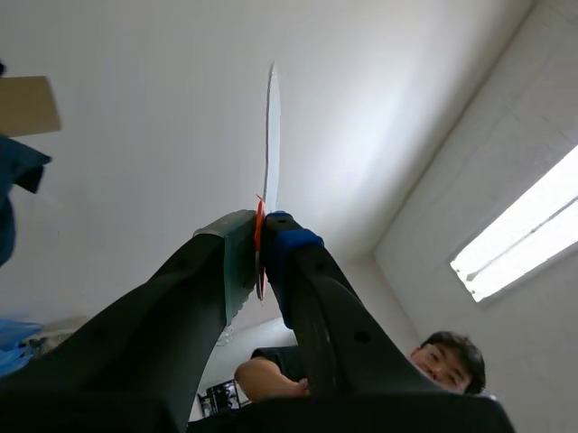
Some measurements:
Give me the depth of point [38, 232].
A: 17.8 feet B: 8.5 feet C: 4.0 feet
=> C
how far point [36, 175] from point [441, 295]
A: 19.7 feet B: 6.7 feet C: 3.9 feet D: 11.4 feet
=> B
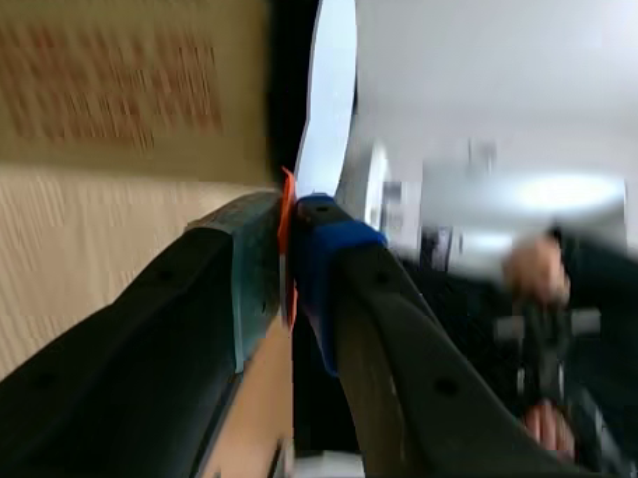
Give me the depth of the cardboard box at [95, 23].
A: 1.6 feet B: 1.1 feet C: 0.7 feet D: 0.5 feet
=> D
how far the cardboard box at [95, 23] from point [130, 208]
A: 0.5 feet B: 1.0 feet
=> A
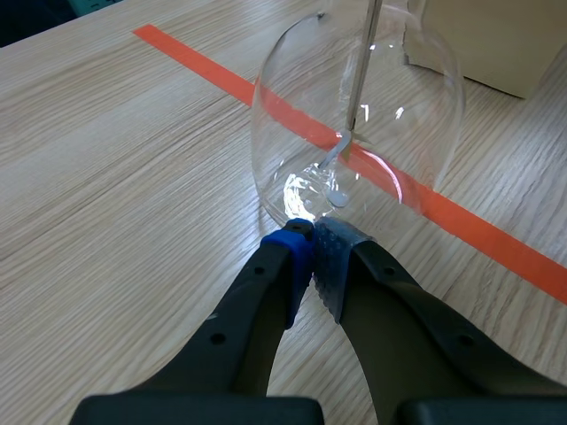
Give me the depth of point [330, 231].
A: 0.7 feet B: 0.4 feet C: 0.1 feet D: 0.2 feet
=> B
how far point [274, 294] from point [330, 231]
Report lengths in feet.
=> 0.1 feet
